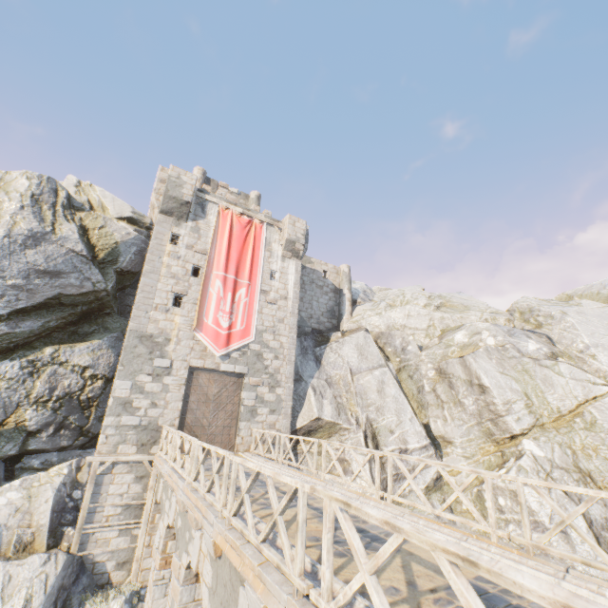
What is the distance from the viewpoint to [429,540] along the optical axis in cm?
235

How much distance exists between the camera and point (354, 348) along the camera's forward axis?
2195cm

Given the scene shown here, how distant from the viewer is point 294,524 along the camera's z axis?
606cm

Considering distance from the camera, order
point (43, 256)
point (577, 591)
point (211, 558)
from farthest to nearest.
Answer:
point (43, 256) > point (211, 558) > point (577, 591)

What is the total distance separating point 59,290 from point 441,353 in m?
22.8

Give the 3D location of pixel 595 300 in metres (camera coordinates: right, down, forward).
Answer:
(20.73, -0.24, 21.64)

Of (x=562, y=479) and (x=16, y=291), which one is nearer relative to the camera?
(x=16, y=291)

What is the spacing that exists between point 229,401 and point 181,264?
25.3 ft

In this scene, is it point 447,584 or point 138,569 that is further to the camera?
point 138,569

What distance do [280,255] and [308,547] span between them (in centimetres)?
1661

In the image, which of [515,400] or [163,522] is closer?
[163,522]

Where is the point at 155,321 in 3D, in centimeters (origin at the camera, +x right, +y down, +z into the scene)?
(-728, 86, 1489)

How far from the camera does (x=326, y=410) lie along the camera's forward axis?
1828 cm

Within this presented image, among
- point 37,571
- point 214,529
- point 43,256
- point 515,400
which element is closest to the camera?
point 214,529

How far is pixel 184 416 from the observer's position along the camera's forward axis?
14672 millimetres

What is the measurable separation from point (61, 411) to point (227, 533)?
12.1 meters

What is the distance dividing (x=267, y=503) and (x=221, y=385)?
367 inches

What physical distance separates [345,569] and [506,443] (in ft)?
52.7

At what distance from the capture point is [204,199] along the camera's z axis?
59.0ft

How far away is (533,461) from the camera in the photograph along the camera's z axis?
15.0 meters

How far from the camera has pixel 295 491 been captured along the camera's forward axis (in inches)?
160

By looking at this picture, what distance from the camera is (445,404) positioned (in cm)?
1934

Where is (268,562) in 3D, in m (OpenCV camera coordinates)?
(-0.51, 3.67, 4.31)
